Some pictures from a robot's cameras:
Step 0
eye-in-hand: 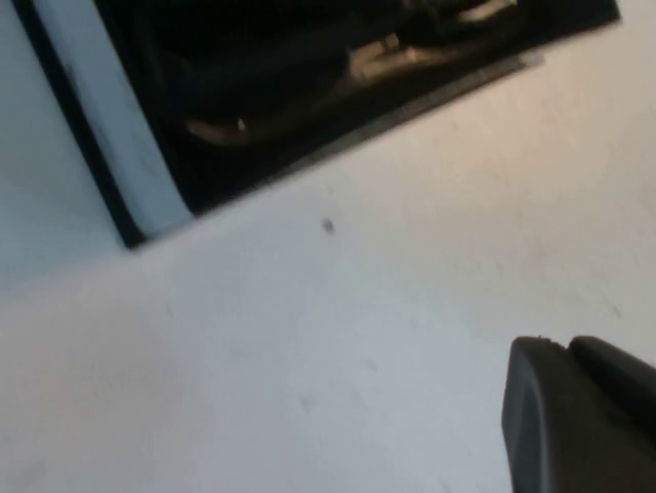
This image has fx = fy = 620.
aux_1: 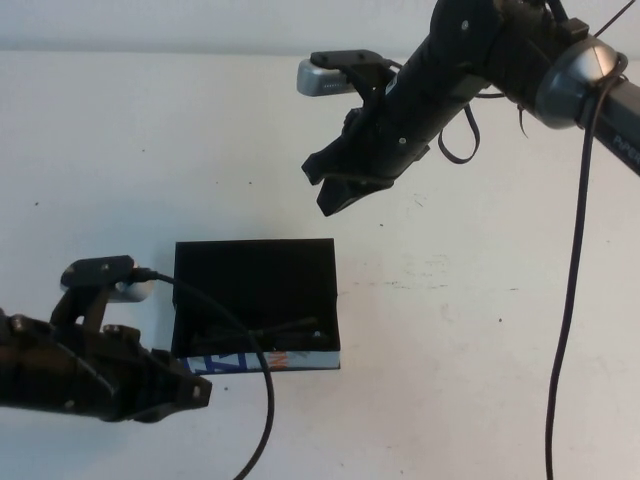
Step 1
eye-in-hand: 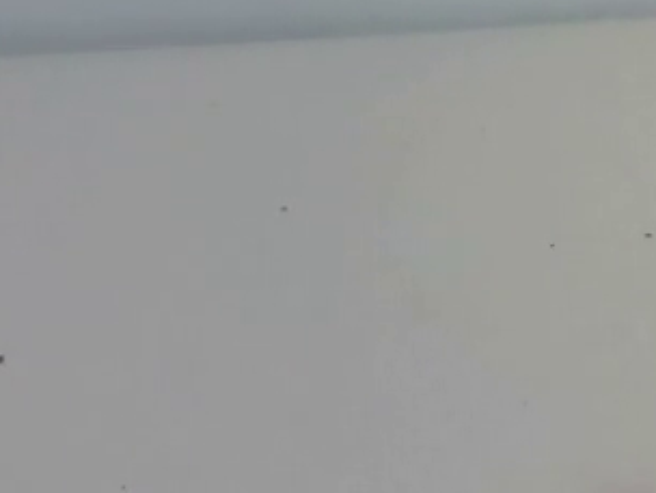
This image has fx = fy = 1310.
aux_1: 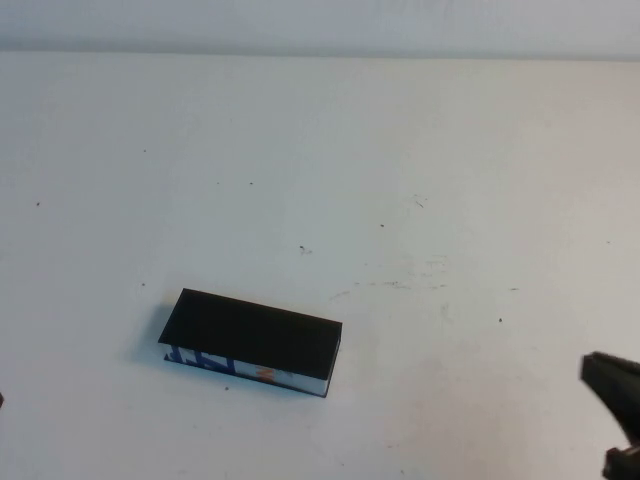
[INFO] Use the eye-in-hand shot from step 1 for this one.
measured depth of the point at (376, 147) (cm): 60
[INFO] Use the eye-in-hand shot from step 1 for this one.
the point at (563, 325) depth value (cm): 46
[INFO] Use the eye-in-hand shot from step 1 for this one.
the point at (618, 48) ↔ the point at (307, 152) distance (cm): 22
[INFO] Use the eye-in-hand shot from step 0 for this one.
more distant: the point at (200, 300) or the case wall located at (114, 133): point at (200, 300)
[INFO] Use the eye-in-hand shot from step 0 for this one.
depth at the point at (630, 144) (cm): 26
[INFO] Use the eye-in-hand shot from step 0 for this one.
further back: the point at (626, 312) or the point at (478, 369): point at (626, 312)
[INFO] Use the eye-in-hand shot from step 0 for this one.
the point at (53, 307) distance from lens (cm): 14
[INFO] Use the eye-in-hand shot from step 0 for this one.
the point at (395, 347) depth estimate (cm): 19
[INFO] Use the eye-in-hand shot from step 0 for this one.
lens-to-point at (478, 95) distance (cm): 21
